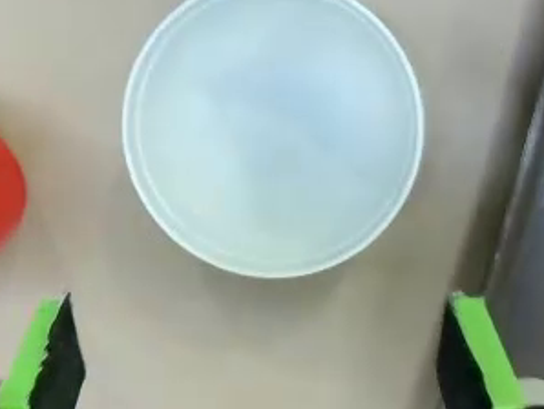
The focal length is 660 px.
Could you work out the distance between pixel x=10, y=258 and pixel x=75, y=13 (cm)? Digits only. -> 12.6
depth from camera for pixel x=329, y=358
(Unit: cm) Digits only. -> 30.6
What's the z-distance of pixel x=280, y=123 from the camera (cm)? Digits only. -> 28.6
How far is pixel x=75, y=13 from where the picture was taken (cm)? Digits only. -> 28.7
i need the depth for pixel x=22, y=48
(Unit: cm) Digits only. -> 29.4
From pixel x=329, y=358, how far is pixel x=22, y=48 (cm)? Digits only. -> 20.6
